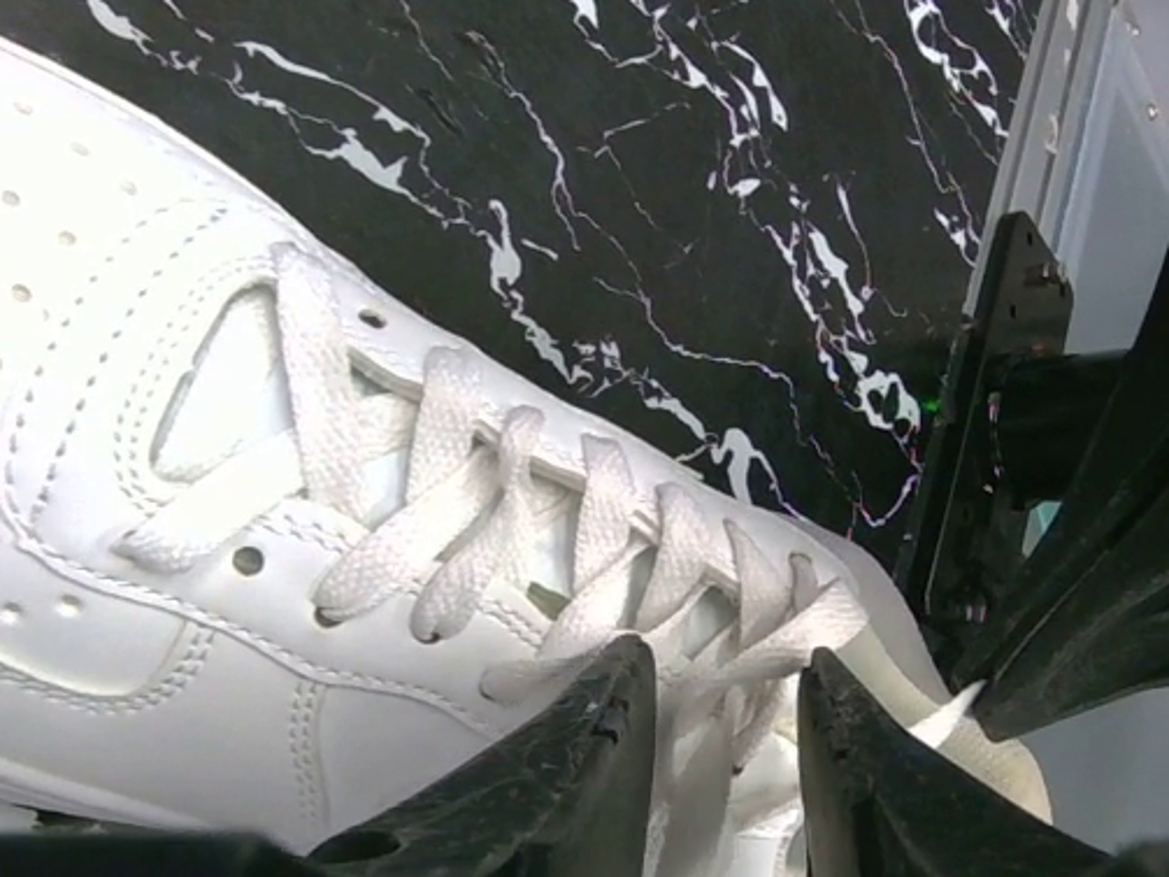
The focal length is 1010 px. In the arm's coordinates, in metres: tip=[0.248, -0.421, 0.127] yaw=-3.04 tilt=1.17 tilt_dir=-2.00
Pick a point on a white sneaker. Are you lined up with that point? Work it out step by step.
White sneaker: pixel (210, 550)
Spot straight below the gripper: (672, 654)
Gap right in the image: about -0.057 m
Gap up in the image: about 0.015 m
Image right, in the arm's axes = (cos(yaw), sin(yaw)) = (cos(-3.04), sin(-3.04)) = (-0.995, -0.101)
Image up, in the arm's axes = (-sin(yaw), cos(yaw)) = (0.101, -0.995)
Move = gap right * image right + gap up * image up = -0.057 * (-0.995, -0.101) + 0.015 * (0.101, -0.995) = (0.058, -0.009) m
Goal = tip + move = (0.248, -0.421) + (0.058, -0.009) = (0.306, -0.430) m
Length of the move = sqrt(0.058^2 + (-0.009)^2) = 0.059 m
Lined up (within 0.02 m)? 0.059 >= 0.02, so no
